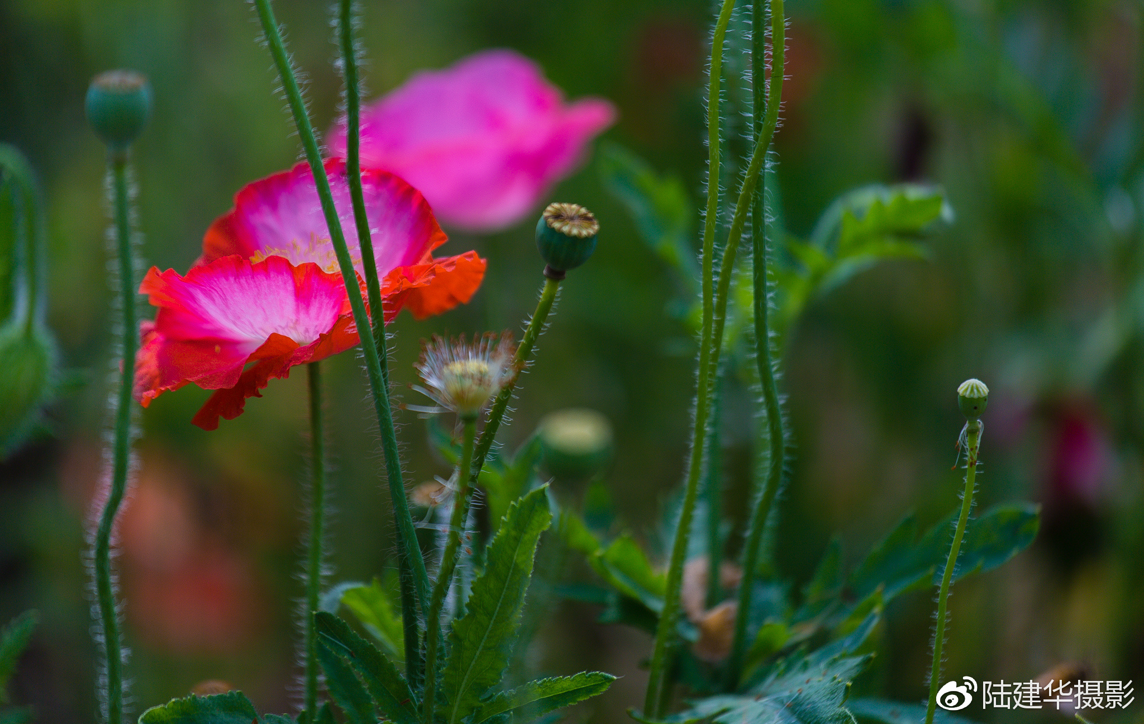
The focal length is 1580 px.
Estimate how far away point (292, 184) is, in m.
0.330
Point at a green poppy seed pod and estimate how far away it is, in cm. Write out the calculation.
Pixel: (118, 107)
Opposite edges: (113, 151), (123, 70)
Apparent size = sqrt((123 - 113)^2 + (151 - 70)^2) = 82 px
Actual size: about 1.6 cm
Depth = focal length * actual size / apparent size = 1580 * 1.6 / 82 = 30.8 cm
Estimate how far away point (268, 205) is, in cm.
33.3
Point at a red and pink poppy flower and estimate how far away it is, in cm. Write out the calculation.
Pixel: (290, 288)
Opposite edges: (138, 360), (434, 219)
Apparent size = sqrt((434 - 138)^2 + (360 - 219)^2) = 328 px
Actual size: about 6.4 cm
Depth = focal length * actual size / apparent size = 1580 * 6.4 / 328 = 30.8 cm
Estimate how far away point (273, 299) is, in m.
0.304
